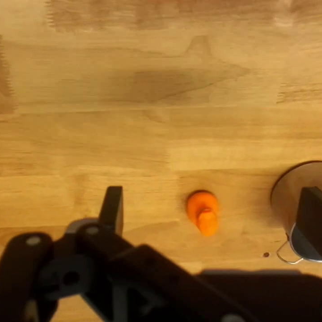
1. For my lab report, what is the width of the duck @ column 202, row 207? Round it.
Maybe 4 centimeters.
